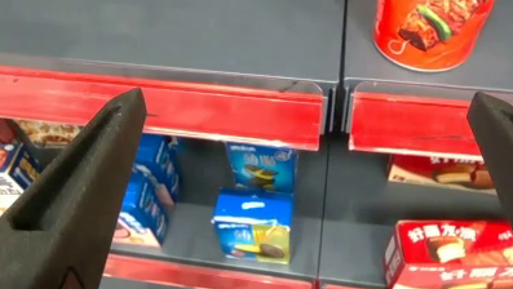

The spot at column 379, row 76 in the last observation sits 0.264 metres from the camera.
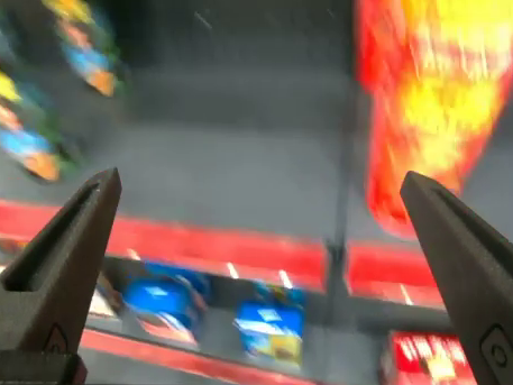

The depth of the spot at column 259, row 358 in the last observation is 0.596 metres.
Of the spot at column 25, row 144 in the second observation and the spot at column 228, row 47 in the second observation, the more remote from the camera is the spot at column 228, row 47 in the second observation.
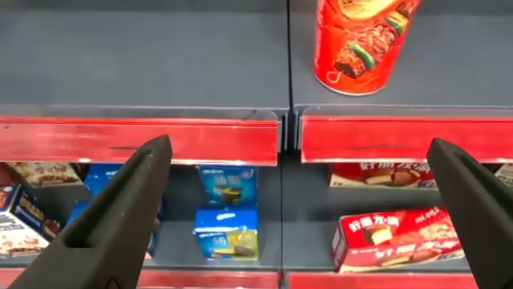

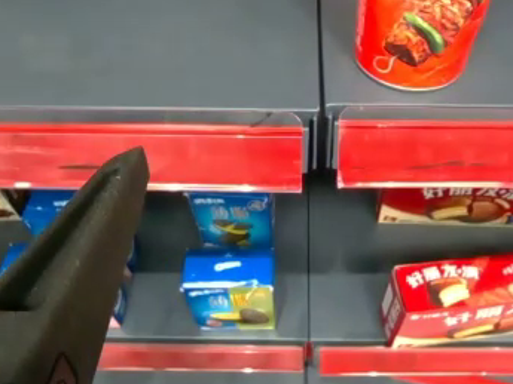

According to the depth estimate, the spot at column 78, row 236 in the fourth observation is 0.092 metres from the camera.
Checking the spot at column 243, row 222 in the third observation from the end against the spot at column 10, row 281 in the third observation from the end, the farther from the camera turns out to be the spot at column 243, row 222 in the third observation from the end.
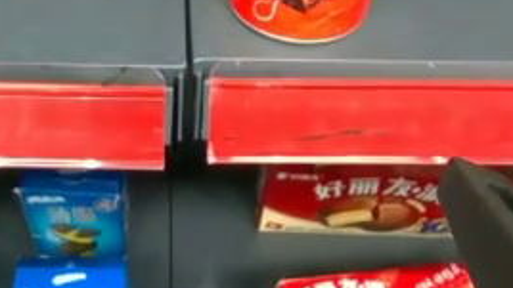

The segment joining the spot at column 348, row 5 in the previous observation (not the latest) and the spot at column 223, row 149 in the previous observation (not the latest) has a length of 0.132 metres.
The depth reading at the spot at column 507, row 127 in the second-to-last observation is 0.251 metres.
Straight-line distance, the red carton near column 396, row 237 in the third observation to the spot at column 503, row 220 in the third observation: 0.451 metres.
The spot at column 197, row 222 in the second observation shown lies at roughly 0.345 metres from the camera.
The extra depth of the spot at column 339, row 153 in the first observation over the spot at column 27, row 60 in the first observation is 0.364 metres.
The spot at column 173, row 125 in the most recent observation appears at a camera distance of 0.291 metres.
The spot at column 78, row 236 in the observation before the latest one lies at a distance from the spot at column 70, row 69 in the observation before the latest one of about 0.229 metres.
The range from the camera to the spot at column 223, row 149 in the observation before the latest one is 0.269 metres.
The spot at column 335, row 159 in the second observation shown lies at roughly 0.379 metres from the camera.
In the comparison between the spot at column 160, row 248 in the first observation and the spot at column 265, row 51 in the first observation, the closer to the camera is the spot at column 265, row 51 in the first observation.
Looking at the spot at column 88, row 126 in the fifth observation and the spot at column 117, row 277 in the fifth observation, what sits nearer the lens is the spot at column 88, row 126 in the fifth observation.
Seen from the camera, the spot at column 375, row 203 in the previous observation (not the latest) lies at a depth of 0.652 metres.
